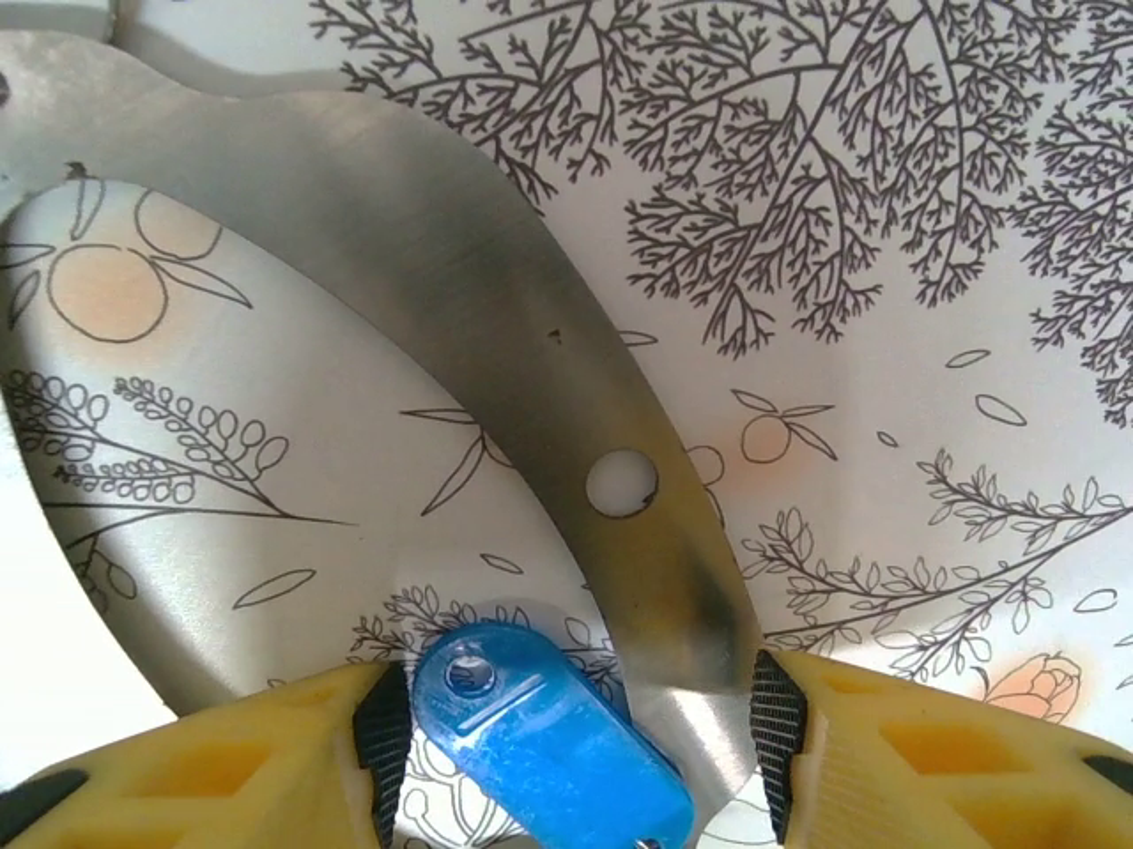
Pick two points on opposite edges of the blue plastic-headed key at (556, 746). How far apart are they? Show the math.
Physical size ≈ 2.1 cm
Endpoints: (499, 804), (603, 700)
Size in the image = √((603 - 499)² + (804 - 700)²) = 147 px
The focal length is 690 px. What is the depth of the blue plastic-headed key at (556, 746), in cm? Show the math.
Distance = focal length · physical size / size in the image = 690 · 2.1 / 147 = 9.9 cm
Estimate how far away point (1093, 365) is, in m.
0.092
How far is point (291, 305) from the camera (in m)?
0.076
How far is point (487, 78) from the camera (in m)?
0.072
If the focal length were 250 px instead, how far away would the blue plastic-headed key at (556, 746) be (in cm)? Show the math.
Distance = focal length · physical size / size in the image = 250 · 2.1 / 147 = 3.6 cm
